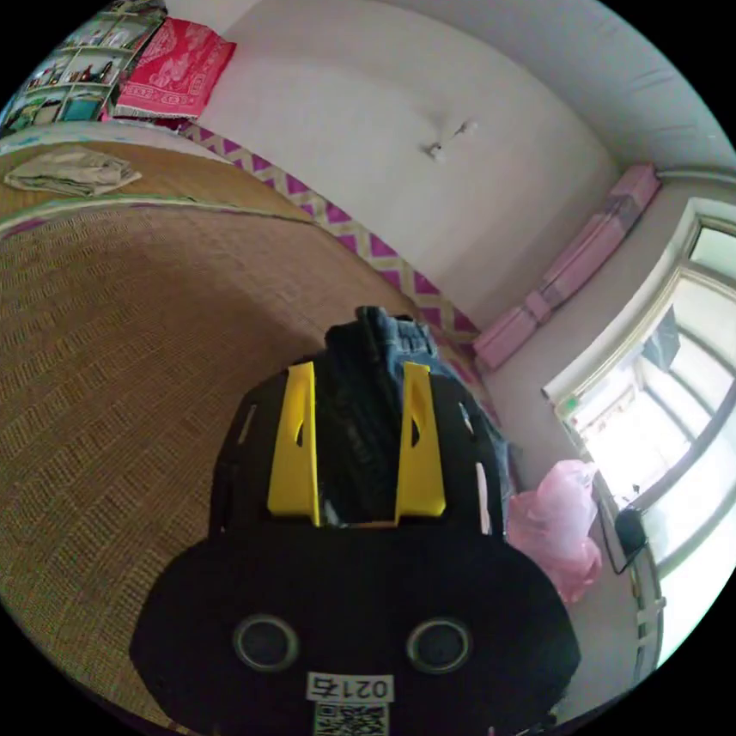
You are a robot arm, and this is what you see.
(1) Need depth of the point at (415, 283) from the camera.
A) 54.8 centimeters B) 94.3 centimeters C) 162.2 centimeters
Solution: C
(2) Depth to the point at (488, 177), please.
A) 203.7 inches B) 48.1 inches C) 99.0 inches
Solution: B
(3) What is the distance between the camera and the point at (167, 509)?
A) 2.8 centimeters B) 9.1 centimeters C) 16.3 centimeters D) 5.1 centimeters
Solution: C
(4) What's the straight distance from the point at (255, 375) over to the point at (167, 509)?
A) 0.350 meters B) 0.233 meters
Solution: B
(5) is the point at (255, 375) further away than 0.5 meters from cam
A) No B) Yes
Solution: A
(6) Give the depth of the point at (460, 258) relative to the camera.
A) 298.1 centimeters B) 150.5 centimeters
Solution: B
